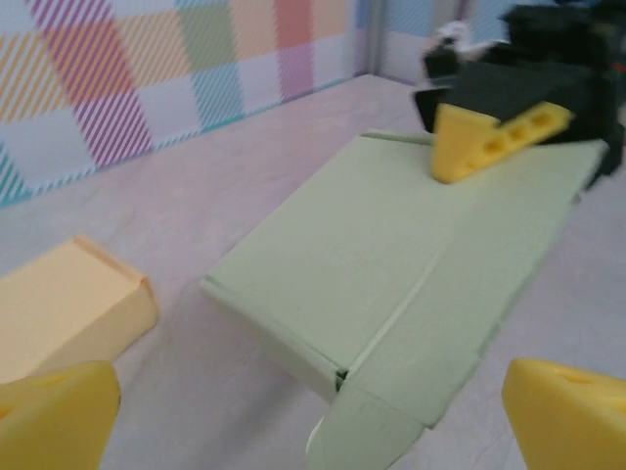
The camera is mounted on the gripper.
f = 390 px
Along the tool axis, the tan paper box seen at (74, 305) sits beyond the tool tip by 16cm.
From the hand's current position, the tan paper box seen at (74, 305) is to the left.
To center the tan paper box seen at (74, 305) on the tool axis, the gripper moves 17cm left and 10cm down.
